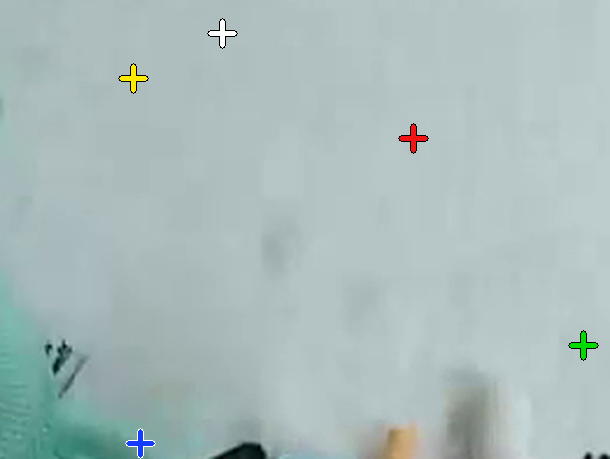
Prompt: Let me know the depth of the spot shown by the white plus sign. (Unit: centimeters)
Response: 24.5

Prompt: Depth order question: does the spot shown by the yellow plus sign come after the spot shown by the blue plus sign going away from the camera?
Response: yes

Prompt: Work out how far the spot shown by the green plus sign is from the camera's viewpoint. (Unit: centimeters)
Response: 22.5

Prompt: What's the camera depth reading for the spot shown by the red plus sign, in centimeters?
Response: 23.9

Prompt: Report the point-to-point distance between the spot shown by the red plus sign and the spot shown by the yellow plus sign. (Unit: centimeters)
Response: 6.4

